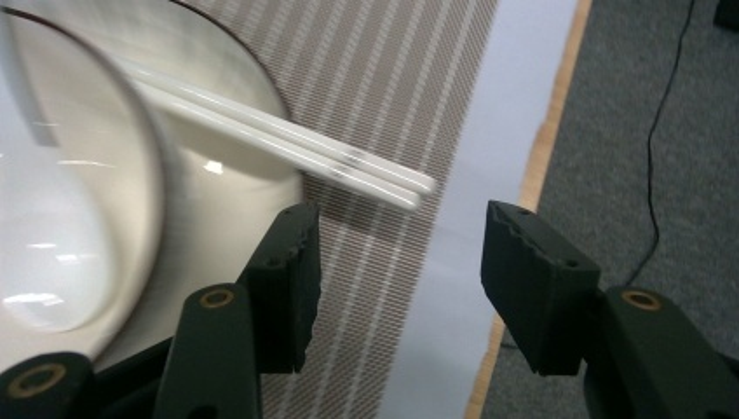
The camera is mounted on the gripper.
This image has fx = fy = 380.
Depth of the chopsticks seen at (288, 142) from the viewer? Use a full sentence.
The distance from the camera to the chopsticks seen at (288, 142) comes out to 138 millimetres.
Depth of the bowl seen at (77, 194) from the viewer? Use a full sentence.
The distance from the camera to the bowl seen at (77, 194) comes out to 153 millimetres.
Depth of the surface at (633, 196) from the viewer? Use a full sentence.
The distance from the camera to the surface at (633, 196) comes out to 847 millimetres.
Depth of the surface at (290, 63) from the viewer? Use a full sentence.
The distance from the camera to the surface at (290, 63) comes out to 183 millimetres.
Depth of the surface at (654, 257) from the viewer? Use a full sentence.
The distance from the camera to the surface at (654, 257) comes out to 824 millimetres.
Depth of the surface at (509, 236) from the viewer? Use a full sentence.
The distance from the camera to the surface at (509, 236) comes out to 87 millimetres.
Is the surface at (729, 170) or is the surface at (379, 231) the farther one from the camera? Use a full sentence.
As for the surface at (729, 170) and the surface at (379, 231), the farther away is the surface at (729, 170).
